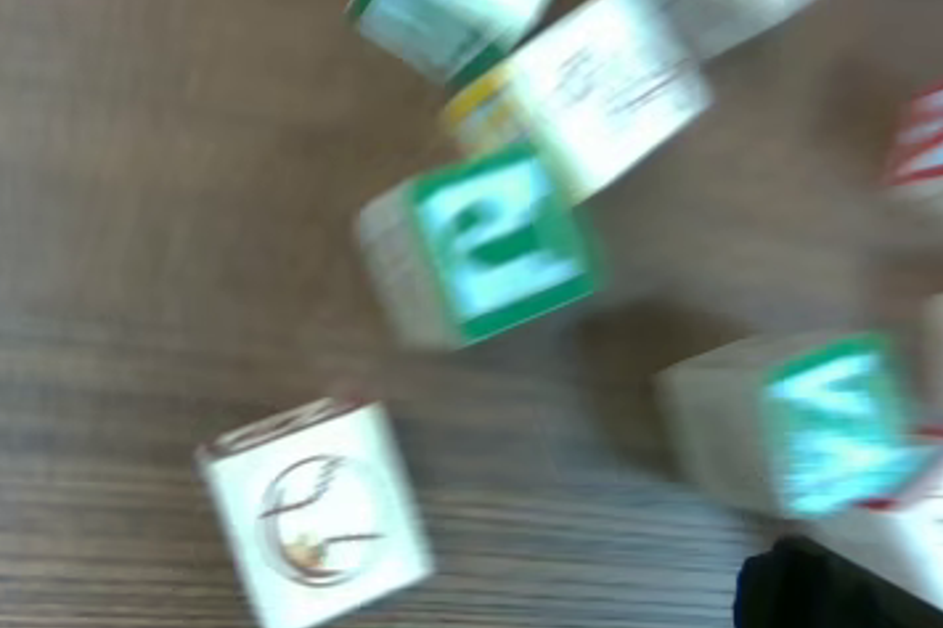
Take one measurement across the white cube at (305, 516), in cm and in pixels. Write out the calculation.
Actual size ≈ 3.0 cm
Opposite edges: (230, 544), (407, 479)
Size in the image = √((407 − 230)² + (544 − 479)²) = 189 px
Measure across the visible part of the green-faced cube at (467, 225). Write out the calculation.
Actual size ≈ 2.9 cm
Opposite edges: (445, 170), (509, 327)
Size in the image = √((509 − 445)² + (327 − 170)²) = 170 px
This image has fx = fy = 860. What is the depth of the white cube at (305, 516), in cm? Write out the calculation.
Distance from the camera = focal length × actual size ÷ size in the image = 860 × 3.0 ÷ 189 = 13.7 cm
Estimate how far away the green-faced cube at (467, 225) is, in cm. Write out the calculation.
Distance from the camera = focal length × actual size ÷ size in the image = 860 × 2.9 ÷ 170 = 14.7 cm
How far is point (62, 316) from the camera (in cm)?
15.7
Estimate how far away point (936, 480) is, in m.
0.168
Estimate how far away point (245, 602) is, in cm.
16.2
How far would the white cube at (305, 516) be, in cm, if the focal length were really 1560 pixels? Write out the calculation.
Distance from the camera = focal length × actual size ÷ size in the image = 1560 × 3.0 ÷ 189 = 24.8 cm
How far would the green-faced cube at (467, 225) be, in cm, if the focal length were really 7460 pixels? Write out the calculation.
Distance from the camera = focal length × actual size ÷ size in the image = 7460 × 2.9 ÷ 170 = 127.3 cm
